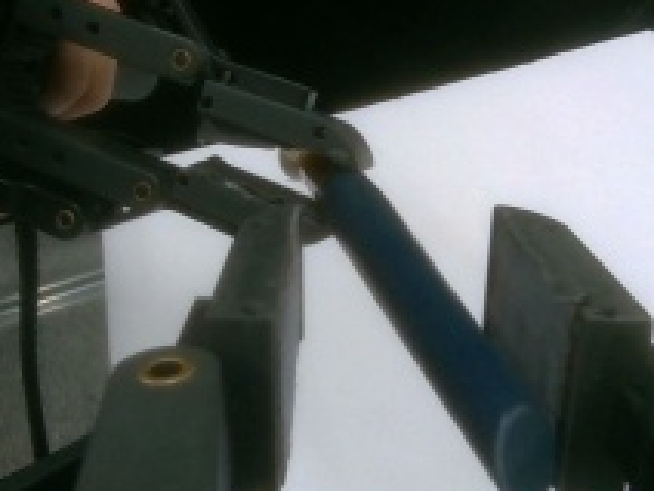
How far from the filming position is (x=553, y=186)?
1.446 feet

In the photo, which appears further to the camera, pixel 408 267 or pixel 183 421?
pixel 408 267

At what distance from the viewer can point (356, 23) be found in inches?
37.35

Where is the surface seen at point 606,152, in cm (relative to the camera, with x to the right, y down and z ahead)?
(19.4, -6.5, 46.1)

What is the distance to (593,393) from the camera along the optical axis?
74 millimetres

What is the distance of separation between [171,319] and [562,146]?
29.3 cm

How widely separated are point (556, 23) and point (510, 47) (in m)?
0.092

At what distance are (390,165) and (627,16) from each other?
0.875 meters

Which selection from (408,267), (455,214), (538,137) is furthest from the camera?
(538,137)

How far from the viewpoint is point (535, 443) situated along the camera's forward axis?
77 millimetres

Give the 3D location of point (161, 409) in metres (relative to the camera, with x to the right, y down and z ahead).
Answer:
(-0.016, 0.015, 0.064)

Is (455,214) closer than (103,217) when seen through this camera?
No

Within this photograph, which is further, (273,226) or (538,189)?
(538,189)

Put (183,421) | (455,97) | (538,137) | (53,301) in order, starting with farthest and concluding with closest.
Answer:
(53,301) → (455,97) → (538,137) → (183,421)

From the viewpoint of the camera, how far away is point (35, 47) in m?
0.171

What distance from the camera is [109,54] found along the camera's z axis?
156 mm

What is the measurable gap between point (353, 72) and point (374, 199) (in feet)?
2.902

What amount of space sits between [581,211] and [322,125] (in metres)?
0.312

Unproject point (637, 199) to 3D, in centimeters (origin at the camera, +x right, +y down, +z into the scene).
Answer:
(19.7, -3.0, 42.2)

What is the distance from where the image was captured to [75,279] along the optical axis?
1.416m

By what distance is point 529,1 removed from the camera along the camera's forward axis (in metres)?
1.041

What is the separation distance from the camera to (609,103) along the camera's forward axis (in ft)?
1.661

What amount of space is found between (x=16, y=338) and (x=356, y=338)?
3.760 feet
